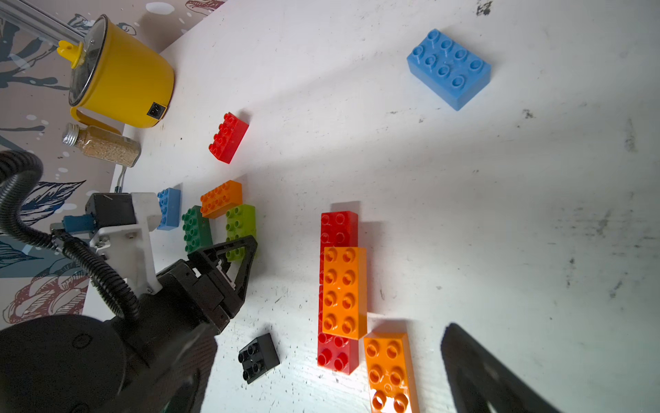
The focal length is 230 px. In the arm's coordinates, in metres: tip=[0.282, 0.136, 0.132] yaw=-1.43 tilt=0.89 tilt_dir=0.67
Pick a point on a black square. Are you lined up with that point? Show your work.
Black square: pixel (258, 357)
Going straight down, the gripper lands at: (406, 304)
Offset right in the picture: about -0.148 m
Offset up in the picture: about -0.056 m
Picture right, in the arm's axes = (cos(yaw), sin(yaw)) = (cos(-1.43), sin(-1.43)) = (0.140, -0.990)
Picture up, in the arm's axes = (-sin(yaw), cos(yaw)) = (0.990, 0.140)
Move = offset right * picture right + offset up * picture up = -0.148 * (0.140, -0.990) + (-0.056) * (0.990, 0.140) = (-0.076, 0.139) m
New position = tip + move = (0.282, 0.136) + (-0.076, 0.139) = (0.206, 0.275) m
Length of the move = sqrt((-0.076)^2 + 0.139^2) = 0.158 m
Lined up (within 0.02 m)? 0.158 >= 0.02, so no
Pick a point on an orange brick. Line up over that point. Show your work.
Orange brick: pixel (345, 291)
Going straight down, the gripper lands at: (406, 304)
Offset right in the picture: about -0.036 m
Offset up in the picture: about 0.010 m
Picture right, in the arm's axes = (cos(yaw), sin(yaw)) = (cos(-1.43), sin(-1.43)) = (0.140, -0.990)
Picture up, in the arm's axes = (-sin(yaw), cos(yaw)) = (0.990, 0.140)
Move = offset right * picture right + offset up * picture up = -0.036 * (0.140, -0.990) + 0.010 * (0.990, 0.140) = (0.005, 0.037) m
New position = tip + move = (0.282, 0.136) + (0.005, 0.037) = (0.287, 0.173) m
Length of the move = sqrt(0.005^2 + 0.037^2) = 0.037 m
Lined up to begin with (within 0.02 m)? 0.037 >= 0.02, so no
